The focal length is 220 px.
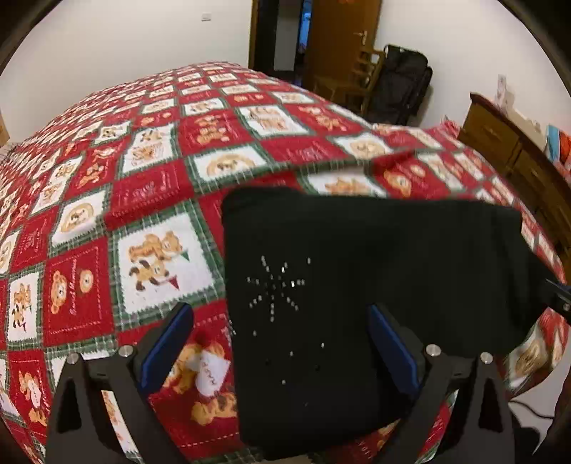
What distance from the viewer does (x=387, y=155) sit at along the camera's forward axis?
0.24 m

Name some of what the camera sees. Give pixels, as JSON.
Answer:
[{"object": "black pants", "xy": [357, 286]}, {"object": "open door", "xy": [343, 43]}, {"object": "wooden dresser", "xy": [514, 150]}]

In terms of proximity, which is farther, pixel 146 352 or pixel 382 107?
pixel 382 107

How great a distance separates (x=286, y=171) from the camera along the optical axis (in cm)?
20.6

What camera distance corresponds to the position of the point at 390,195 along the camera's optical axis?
0.22m

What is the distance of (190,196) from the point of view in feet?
0.61

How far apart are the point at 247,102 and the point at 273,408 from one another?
455 millimetres

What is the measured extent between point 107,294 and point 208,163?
6.72 inches

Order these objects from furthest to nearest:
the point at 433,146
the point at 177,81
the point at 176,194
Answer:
the point at 177,81
the point at 433,146
the point at 176,194

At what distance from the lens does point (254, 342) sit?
0.11 meters

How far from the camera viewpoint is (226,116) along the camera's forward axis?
308 mm

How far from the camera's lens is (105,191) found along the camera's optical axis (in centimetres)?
19.6

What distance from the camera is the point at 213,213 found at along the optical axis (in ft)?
0.59

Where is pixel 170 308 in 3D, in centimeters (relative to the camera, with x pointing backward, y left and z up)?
(-13.0, 7.3, -4.4)

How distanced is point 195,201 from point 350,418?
0.20m

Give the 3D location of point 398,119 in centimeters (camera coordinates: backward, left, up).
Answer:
(-131.3, -93.2, 96.0)

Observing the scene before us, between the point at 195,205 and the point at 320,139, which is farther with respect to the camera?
the point at 320,139

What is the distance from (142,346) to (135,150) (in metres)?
0.30
